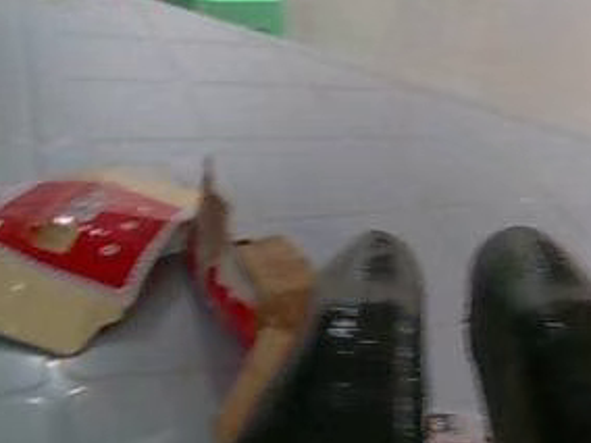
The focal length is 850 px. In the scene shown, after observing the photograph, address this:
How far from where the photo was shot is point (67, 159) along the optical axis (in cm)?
48.5

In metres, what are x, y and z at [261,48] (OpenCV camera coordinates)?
(-0.031, -0.164, 0.802)

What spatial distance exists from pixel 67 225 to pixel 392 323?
316 millimetres

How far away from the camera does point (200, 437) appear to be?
0.30 m

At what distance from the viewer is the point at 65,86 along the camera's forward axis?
0.59m

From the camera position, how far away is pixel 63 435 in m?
0.29

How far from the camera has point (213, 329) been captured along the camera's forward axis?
0.36 metres

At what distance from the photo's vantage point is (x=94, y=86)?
0.61 meters

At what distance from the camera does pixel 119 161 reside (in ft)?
1.62

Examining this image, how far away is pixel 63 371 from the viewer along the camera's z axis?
0.32 m

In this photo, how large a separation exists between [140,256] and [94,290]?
0.086ft

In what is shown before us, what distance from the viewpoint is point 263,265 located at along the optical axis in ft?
1.19

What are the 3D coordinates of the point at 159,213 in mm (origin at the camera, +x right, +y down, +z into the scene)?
(-62, -4, 398)

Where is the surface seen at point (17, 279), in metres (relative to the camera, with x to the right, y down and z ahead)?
(-0.107, 0.022, 0.339)
